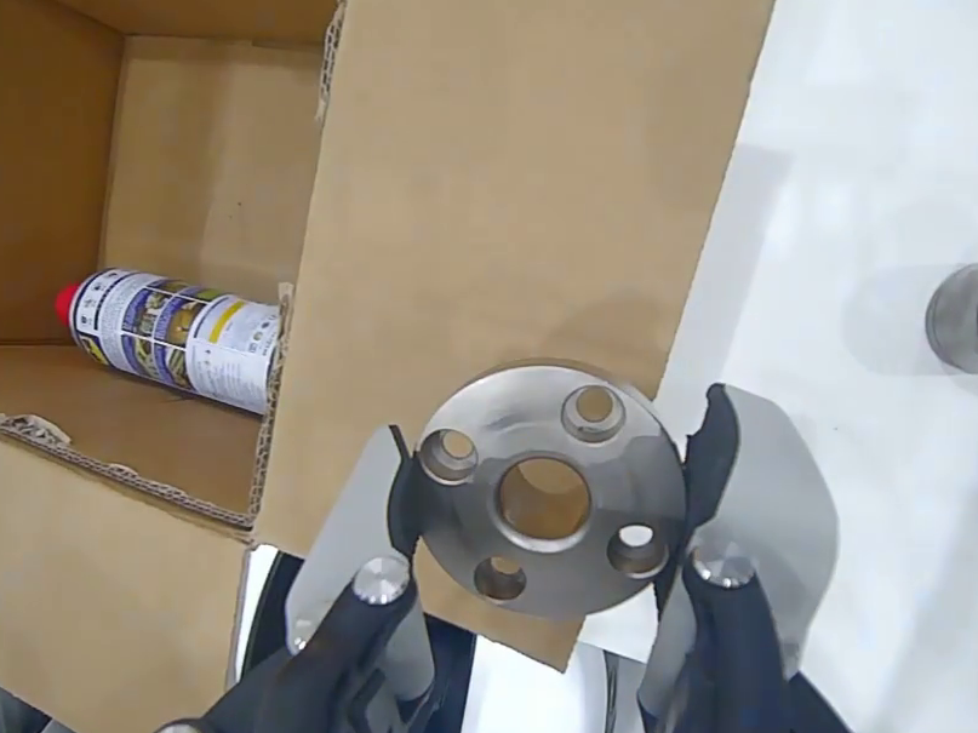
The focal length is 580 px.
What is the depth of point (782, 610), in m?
0.077
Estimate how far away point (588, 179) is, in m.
0.155
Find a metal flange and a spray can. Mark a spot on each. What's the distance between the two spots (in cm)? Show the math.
Metal flange: at (595, 484), depth ≈ 11.1 cm
Spray can: at (177, 337), depth ≈ 31.5 cm
Offset across the image ≈ 21.4 cm
Depth offset = 31.5 − 11.1 = 20.4 cm
Straight-line distance = √(offset across the image² + depth offset²) = √(21.4² + 20.4²) = 29.6 cm
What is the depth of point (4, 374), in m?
0.308
